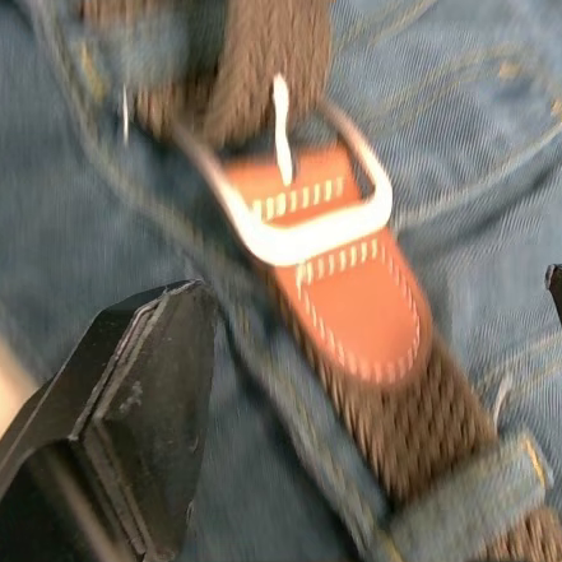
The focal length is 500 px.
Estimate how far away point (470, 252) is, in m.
0.16
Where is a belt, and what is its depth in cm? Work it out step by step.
Position in the image: (320, 242)
Edge pixels: (223, 46), (488, 446)
Apparent span = √((488 − 223)² + (446 − 46)²) = 480 px
Actual span ≈ 10.7 cm
Distance from the camera = focal length × actual span ÷ apparent span = 500 × 10.7 ÷ 480 = 11.1 cm
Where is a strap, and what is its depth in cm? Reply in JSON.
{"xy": [273, 37], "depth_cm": 10.9}
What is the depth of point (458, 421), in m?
0.12
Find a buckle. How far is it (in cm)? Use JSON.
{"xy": [278, 247], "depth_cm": 10.8}
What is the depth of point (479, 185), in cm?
17.3
